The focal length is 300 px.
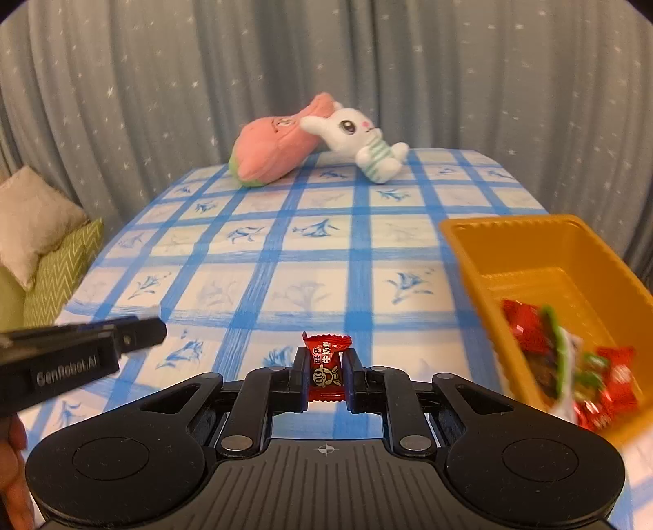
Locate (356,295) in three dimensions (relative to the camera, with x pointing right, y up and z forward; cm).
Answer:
(3.4, -1.4, 32.6)

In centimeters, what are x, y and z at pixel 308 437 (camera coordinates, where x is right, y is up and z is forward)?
(-1.2, -11.8, 21.4)

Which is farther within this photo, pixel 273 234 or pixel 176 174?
pixel 176 174

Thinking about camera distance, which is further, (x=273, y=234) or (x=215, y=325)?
(x=273, y=234)

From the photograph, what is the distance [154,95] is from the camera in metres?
0.651

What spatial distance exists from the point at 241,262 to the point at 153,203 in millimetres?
394

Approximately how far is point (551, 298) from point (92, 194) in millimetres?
1333

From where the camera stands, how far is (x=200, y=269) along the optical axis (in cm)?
39.5

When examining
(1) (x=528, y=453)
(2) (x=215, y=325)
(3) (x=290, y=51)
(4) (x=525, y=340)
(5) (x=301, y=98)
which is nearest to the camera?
(1) (x=528, y=453)

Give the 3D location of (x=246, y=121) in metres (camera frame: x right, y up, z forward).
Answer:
(-0.209, 0.432, 0.720)

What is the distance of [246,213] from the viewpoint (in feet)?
1.632

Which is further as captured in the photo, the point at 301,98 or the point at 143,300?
the point at 301,98

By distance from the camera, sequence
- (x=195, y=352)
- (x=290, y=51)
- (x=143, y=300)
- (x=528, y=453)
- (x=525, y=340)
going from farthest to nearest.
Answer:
(x=290, y=51) → (x=143, y=300) → (x=195, y=352) → (x=525, y=340) → (x=528, y=453)

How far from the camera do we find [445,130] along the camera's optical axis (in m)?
0.694

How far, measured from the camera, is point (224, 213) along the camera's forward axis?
51.0 centimetres

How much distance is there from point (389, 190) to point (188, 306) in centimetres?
37.1

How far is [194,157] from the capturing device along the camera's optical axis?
786 mm

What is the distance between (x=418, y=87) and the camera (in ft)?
1.894

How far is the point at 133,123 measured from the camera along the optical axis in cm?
70.5

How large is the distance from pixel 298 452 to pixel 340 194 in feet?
1.613

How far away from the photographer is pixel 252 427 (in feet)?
0.206

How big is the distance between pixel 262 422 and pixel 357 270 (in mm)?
299

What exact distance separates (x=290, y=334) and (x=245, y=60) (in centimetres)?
70.9
